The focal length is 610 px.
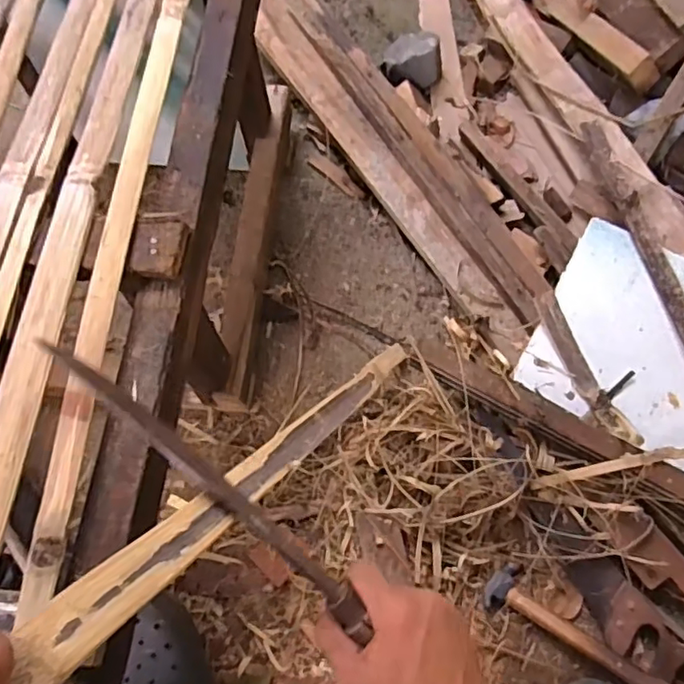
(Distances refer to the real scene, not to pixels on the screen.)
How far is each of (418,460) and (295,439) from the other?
0.376 meters

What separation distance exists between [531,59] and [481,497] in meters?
0.749

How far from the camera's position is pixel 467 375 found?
795 millimetres

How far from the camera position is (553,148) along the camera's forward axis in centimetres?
105.2

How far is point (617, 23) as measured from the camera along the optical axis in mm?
1032

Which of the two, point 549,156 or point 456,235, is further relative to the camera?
point 549,156

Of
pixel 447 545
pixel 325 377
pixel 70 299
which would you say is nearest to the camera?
pixel 70 299

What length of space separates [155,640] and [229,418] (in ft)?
1.041

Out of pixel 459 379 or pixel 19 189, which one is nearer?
pixel 19 189

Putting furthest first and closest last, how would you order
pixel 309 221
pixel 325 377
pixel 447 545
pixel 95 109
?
pixel 309 221 → pixel 325 377 → pixel 447 545 → pixel 95 109

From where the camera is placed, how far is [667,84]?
97.0cm

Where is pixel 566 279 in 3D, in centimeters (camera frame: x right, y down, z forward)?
(33.1, -8.8, 87.6)

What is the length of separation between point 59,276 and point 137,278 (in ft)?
0.217

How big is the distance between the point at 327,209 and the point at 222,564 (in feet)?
1.950

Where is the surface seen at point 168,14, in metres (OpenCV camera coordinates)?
(-0.190, -0.362, 0.731)

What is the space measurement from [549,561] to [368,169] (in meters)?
0.674

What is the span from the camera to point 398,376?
906 millimetres

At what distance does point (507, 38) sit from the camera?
1103mm

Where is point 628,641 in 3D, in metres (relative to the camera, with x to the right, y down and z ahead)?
(0.362, 0.379, 0.708)

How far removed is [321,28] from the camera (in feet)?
3.861

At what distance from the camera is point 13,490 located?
0.502 metres

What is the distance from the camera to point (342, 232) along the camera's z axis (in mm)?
1037

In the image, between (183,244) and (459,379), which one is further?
(459,379)
